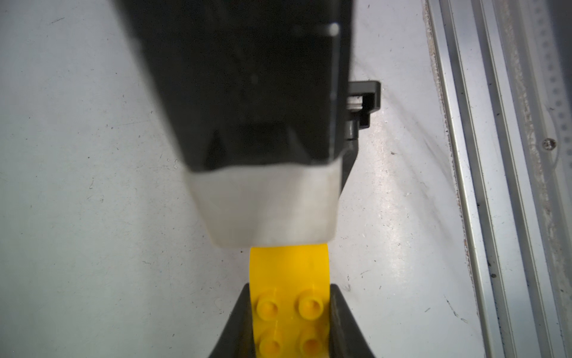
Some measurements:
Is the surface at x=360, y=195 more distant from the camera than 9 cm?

yes

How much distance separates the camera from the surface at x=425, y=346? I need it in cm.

17

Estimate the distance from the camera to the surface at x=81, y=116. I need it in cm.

19

